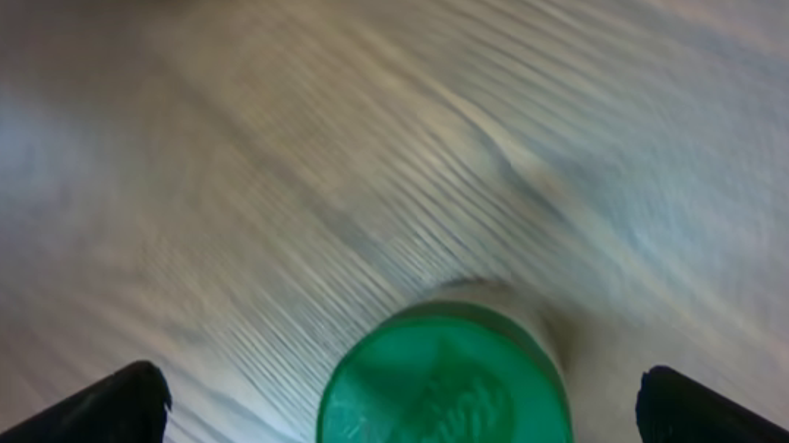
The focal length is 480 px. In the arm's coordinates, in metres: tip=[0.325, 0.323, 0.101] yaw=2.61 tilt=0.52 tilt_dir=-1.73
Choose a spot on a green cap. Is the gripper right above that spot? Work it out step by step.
Green cap: at (444, 408)
Spot straight below the gripper: (429, 362)
Error right in the image: about 0.004 m
Error up in the image: about -0.010 m
Image right, in the arm's axes = (cos(yaw), sin(yaw)) = (cos(2.61), sin(2.61)) = (-0.862, 0.507)
Image up, in the arm's axes = (-sin(yaw), cos(yaw)) = (-0.507, -0.862)
Move = error right * image right + error up * image up = 0.004 * (-0.862, 0.507) + (-0.010) * (-0.507, -0.862) = (0.002, 0.011) m
Goal = tip + move = (0.325, 0.323) + (0.002, 0.011) = (0.327, 0.334) m
Distance to move = sqrt(0.002^2 + 0.011^2) = 0.011 m
Lined up (within 0.02 m)? 0.011 < 0.02, so yes
